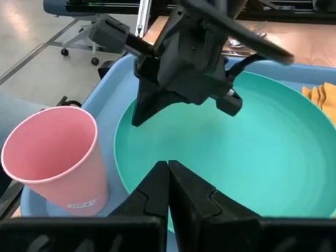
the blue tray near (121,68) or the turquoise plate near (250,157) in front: turquoise plate
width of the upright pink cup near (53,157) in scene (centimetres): 9.8
